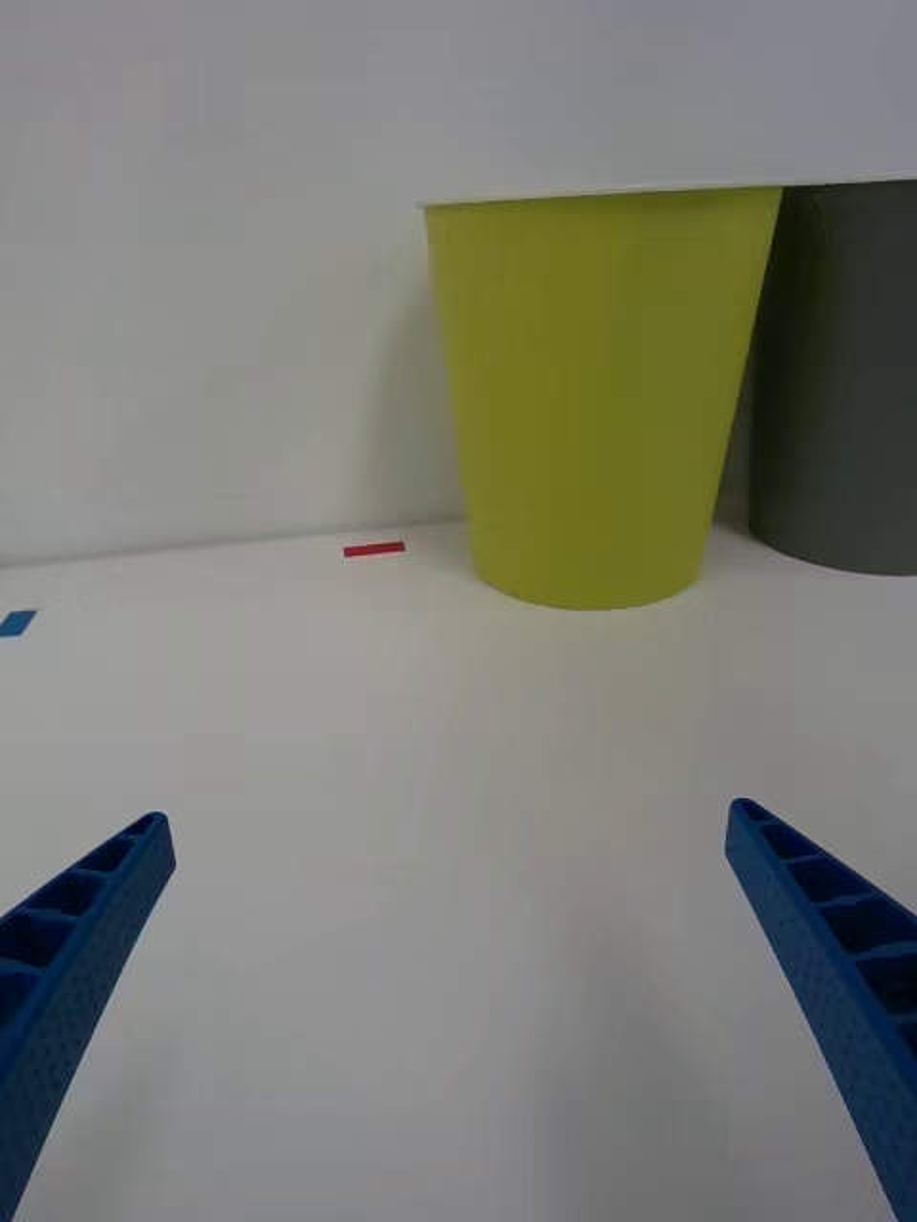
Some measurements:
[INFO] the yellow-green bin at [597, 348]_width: 16.3 centimeters
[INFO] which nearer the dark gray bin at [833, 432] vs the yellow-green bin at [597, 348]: the yellow-green bin
